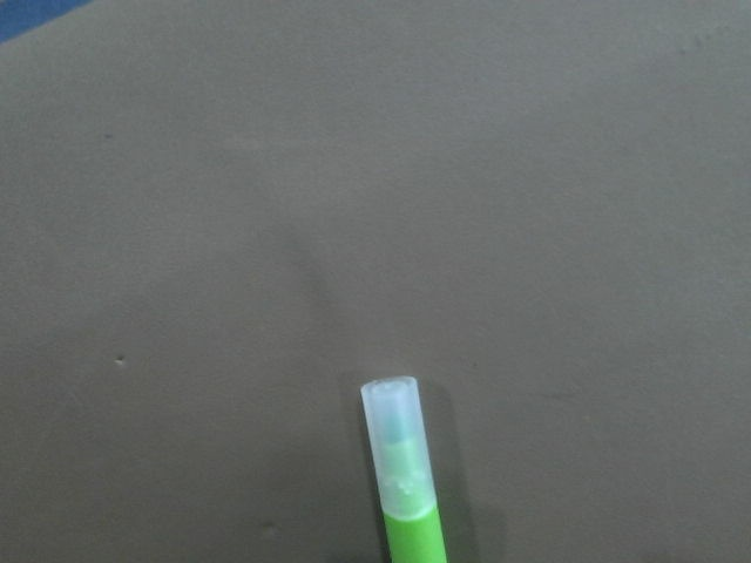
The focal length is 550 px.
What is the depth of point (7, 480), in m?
0.16
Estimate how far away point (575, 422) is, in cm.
16.0
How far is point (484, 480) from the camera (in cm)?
16.1
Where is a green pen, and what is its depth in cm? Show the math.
Location: (390, 399)
Endpoints: (376, 477), (430, 468)
Span in pixels = √((430 − 376)² + (477 − 468)²) = 55 px
Physical span ≈ 1.5 cm
Distance from the camera = focal length × physical span / span in pixels = 550 × 1.5 / 55 = 15.0 cm
